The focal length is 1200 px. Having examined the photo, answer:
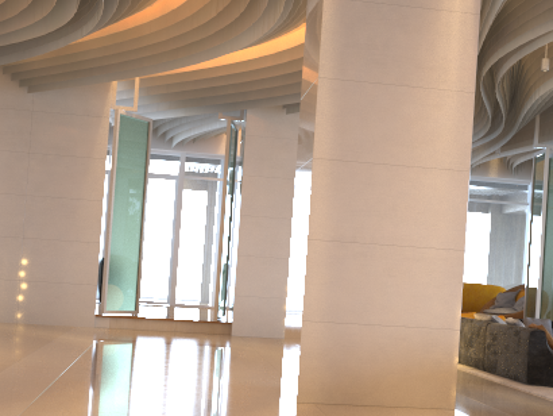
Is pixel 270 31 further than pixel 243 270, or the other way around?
pixel 243 270

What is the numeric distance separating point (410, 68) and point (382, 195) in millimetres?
1021

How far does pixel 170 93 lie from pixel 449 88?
10763mm

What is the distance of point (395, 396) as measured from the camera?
30.2ft

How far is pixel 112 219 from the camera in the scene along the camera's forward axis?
19.0 meters

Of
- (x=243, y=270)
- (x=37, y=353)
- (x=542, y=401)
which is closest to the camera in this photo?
(x=542, y=401)

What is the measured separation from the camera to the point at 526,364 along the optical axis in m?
11.9

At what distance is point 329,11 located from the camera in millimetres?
9313

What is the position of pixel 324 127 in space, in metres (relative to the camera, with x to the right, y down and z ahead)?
(0.37, -0.62, 9.26)

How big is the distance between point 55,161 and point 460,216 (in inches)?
421

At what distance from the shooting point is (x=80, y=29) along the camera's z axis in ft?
45.8

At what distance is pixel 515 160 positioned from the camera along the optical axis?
78.0ft

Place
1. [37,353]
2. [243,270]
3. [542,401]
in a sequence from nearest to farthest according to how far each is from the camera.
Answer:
[542,401]
[37,353]
[243,270]

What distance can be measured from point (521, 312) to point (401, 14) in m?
13.6

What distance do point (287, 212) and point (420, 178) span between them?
31.4 feet

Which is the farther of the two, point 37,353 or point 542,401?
point 37,353

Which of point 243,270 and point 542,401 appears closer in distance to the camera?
point 542,401

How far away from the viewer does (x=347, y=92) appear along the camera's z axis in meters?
9.29

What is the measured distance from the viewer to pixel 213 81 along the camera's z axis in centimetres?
1830

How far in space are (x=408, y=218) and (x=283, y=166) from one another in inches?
380

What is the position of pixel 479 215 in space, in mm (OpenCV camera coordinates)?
(4620, 164, 26966)

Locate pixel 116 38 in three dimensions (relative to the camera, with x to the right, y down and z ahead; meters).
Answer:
(-2.04, -2.18, 15.88)

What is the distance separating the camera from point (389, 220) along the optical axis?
365 inches
